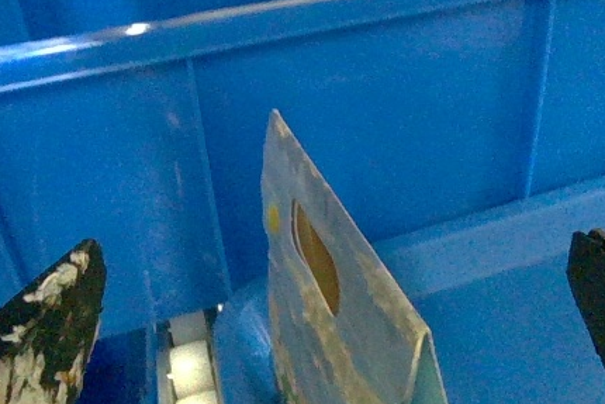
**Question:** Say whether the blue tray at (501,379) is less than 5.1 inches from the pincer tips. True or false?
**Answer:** False

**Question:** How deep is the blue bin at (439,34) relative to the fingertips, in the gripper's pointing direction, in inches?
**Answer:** 7.5

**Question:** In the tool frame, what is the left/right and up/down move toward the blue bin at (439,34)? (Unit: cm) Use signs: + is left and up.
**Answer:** (-6.4, -3.3)

